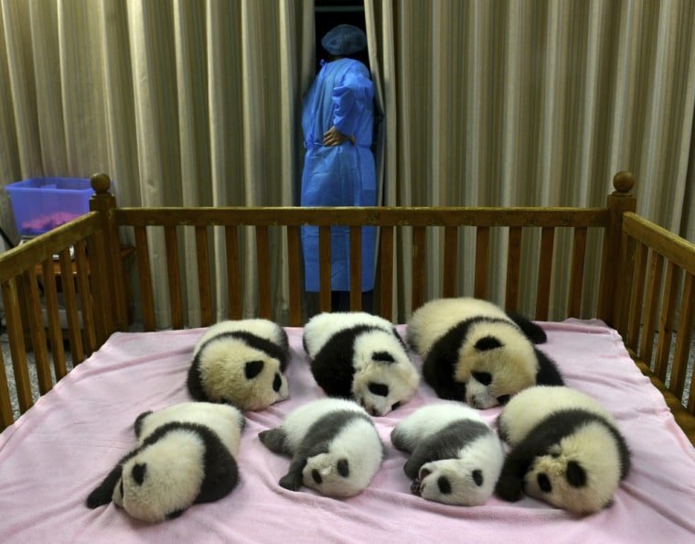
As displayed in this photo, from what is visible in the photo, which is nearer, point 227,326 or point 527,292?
point 227,326

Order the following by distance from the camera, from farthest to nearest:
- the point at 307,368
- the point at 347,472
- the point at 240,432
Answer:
the point at 307,368
the point at 240,432
the point at 347,472

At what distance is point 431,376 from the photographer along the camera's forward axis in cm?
180

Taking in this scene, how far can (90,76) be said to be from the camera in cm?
305

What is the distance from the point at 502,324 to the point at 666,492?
0.58 m

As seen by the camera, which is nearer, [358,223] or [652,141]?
[358,223]

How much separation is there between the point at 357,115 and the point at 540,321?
1.08 metres

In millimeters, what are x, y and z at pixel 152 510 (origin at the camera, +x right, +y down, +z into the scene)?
(-363, 442, 1231)

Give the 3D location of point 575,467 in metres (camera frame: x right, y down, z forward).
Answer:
(0.43, 0.37, 1.26)

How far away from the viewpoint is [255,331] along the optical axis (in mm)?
1935

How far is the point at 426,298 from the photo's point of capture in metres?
3.05

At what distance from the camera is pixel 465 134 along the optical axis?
9.55ft

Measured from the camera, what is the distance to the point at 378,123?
2857mm

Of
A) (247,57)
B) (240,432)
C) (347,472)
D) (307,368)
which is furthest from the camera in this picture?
(247,57)

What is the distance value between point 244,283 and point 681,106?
2094mm

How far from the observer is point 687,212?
299 centimetres

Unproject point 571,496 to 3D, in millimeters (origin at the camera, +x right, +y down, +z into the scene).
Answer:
(426, 428, 1263)

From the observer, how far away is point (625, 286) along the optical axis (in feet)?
7.22

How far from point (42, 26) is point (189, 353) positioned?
1903 mm

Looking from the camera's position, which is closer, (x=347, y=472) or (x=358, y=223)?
(x=347, y=472)

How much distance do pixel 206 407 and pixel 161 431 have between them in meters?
0.18

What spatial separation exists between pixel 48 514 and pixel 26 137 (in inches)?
91.8

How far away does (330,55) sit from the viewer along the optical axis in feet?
9.66
